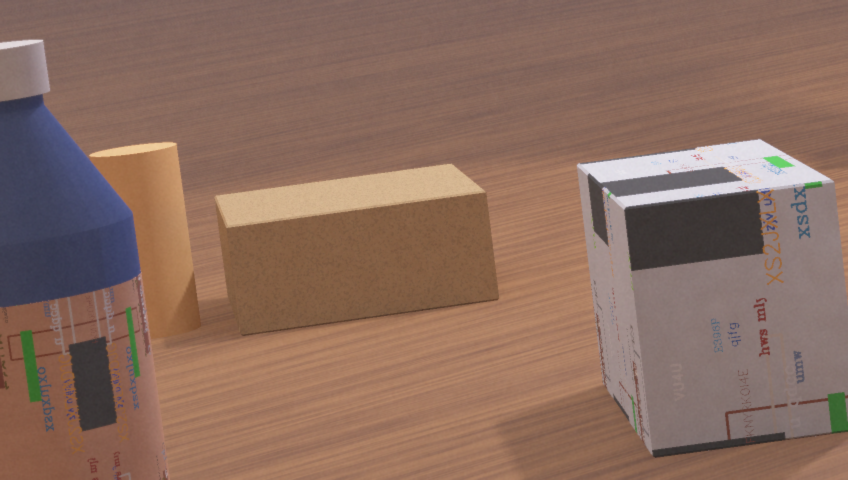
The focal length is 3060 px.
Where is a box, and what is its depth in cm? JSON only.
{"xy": [356, 248], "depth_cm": 125.6}
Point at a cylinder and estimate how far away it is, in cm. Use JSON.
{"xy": [157, 231], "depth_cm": 127.4}
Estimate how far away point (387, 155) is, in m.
1.87
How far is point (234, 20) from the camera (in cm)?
350.4
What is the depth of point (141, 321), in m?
0.79
